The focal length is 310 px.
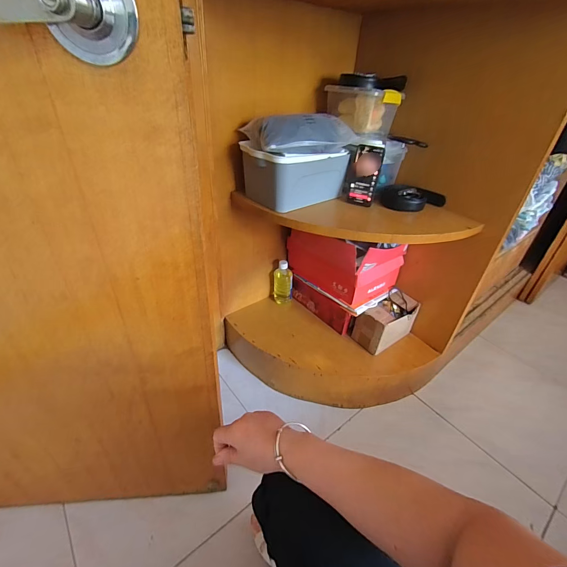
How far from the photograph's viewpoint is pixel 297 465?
368mm

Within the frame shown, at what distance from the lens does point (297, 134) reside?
750 millimetres

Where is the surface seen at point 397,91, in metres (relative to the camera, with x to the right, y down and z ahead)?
(0.307, -0.517, 0.834)

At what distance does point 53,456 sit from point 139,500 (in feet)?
0.878

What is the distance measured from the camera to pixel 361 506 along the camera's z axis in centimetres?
32.9

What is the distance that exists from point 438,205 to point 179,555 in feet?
3.636

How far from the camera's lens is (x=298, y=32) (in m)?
0.808

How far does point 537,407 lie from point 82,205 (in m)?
1.544

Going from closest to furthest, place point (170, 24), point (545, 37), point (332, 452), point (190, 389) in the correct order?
1. point (170, 24)
2. point (332, 452)
3. point (190, 389)
4. point (545, 37)

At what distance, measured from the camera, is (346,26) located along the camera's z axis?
89.5 centimetres

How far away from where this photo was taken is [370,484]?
1.087ft

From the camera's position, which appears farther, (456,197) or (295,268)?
(295,268)

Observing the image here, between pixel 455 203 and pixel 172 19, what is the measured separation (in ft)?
2.808

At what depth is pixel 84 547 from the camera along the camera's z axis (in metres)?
0.701

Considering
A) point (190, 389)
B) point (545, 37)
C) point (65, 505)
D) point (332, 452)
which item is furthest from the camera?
point (65, 505)

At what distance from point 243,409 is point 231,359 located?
0.201m

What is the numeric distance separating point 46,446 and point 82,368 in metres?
0.244

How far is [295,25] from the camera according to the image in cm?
79.7

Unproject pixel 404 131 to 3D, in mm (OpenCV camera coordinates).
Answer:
(366, -458, 936)

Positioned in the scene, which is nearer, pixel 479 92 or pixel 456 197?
pixel 479 92

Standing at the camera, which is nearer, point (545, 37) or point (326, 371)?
point (545, 37)

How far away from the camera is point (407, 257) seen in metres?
1.064

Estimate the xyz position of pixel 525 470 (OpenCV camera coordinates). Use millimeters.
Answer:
(760, 586, 974)
